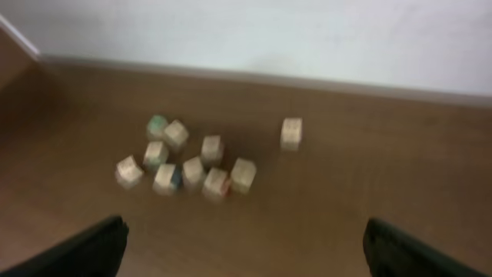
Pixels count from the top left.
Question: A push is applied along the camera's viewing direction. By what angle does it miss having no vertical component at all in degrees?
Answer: 53

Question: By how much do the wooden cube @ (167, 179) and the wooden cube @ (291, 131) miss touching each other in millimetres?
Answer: 188

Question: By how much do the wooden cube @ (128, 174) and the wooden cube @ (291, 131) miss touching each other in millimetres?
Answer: 263

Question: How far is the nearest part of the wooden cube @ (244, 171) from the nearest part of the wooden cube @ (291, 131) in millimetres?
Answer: 66

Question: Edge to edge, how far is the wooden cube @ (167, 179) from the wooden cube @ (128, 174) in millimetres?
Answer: 29

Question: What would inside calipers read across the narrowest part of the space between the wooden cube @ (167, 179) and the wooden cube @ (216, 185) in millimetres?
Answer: 42

